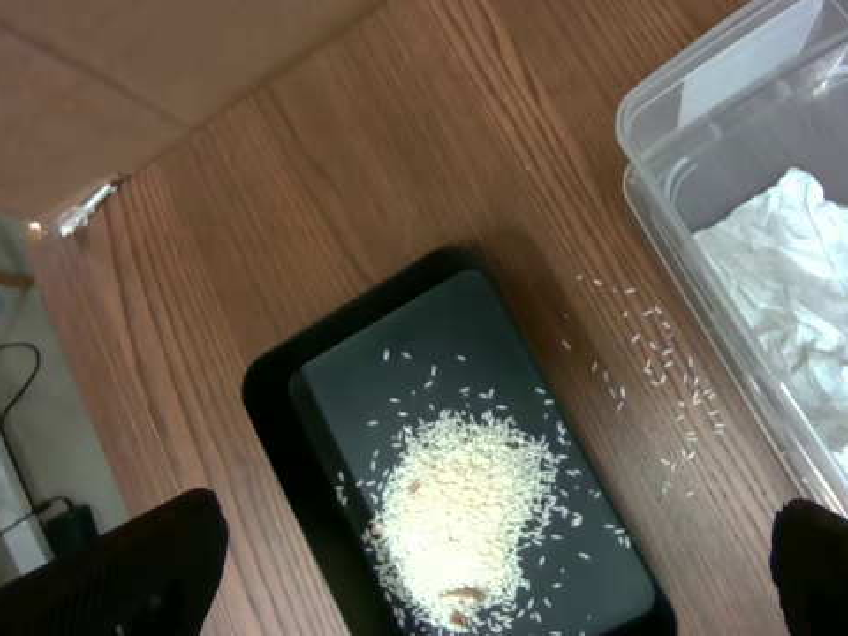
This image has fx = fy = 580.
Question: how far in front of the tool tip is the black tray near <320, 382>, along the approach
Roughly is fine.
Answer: 28 centimetres.

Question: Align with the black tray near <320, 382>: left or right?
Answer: Left.

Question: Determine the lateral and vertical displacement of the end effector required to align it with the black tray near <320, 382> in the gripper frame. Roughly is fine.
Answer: Left 13 centimetres / down 15 centimetres.

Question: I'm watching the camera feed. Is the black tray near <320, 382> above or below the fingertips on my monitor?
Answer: Above.

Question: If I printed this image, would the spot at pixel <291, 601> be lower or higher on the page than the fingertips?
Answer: Lower.

